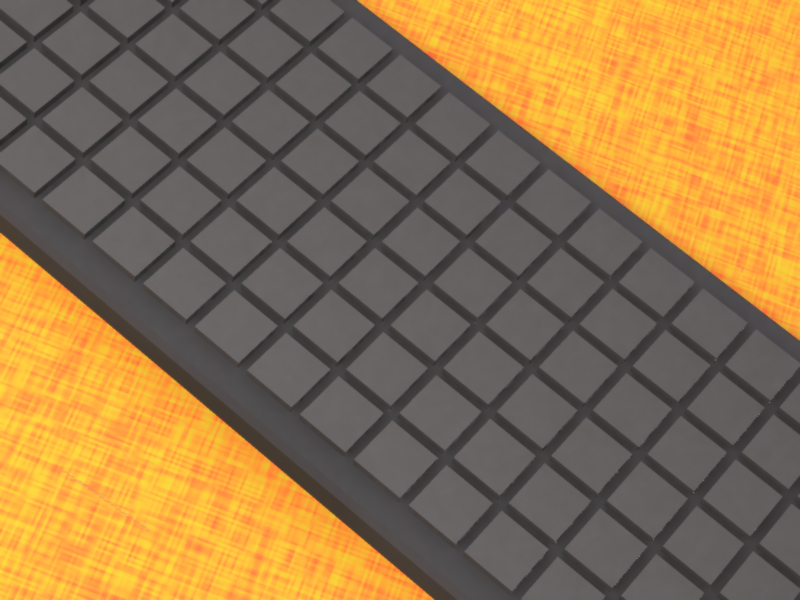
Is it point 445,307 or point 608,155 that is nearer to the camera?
point 445,307

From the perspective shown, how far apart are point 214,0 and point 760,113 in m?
0.175

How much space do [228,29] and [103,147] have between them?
0.055 metres

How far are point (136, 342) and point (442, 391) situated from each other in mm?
85

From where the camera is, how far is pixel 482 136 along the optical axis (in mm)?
583

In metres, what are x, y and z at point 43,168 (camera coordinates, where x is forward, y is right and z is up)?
(0.551, -0.099, 0.037)

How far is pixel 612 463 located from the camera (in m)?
0.533

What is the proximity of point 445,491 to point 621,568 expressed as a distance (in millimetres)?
50

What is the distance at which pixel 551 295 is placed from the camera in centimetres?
55.6

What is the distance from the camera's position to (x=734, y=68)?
0.629 m

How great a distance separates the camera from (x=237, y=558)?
0.521m

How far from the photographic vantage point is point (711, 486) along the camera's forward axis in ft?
1.763

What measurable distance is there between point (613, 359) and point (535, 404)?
0.029 m

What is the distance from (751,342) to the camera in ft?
1.833

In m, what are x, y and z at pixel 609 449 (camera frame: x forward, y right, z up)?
(0.535, 0.057, -0.040)

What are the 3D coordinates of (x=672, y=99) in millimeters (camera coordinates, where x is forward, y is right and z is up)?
(619, 85, 63)

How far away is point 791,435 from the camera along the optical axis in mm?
546

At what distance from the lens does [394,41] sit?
1.953ft

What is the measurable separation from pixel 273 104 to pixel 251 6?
36 millimetres
